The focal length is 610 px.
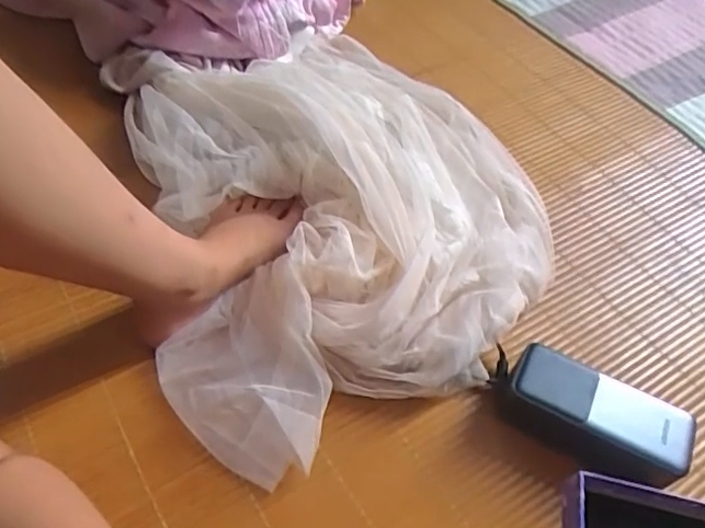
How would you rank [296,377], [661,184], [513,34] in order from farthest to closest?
[513,34] → [661,184] → [296,377]

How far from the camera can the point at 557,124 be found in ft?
2.344

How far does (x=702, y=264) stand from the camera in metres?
0.616

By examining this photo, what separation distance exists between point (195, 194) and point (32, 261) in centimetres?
22.9

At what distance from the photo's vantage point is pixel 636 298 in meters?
0.578

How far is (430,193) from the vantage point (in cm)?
57.0

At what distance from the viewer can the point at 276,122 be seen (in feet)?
1.918

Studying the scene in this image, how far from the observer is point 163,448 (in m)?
0.449

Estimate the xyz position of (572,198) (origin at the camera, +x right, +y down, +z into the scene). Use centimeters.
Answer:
(23.1, -6.8, 64.6)

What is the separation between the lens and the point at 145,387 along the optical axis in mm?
476

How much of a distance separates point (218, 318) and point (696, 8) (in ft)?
2.623

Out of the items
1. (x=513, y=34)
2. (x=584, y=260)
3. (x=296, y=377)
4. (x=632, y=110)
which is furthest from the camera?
(x=513, y=34)

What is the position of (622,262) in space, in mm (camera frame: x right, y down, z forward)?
(263, -2, 602)

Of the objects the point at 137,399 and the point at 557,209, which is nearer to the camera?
the point at 137,399

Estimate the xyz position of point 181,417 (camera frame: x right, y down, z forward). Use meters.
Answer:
(-0.130, 0.117, 0.460)

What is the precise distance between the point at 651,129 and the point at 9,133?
688 millimetres

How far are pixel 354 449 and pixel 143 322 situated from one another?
0.194 m

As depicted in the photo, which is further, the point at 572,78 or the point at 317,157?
the point at 572,78

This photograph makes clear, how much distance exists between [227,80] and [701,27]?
2.123ft

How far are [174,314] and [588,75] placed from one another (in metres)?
0.592

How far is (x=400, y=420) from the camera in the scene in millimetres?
479

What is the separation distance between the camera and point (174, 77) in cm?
63.7
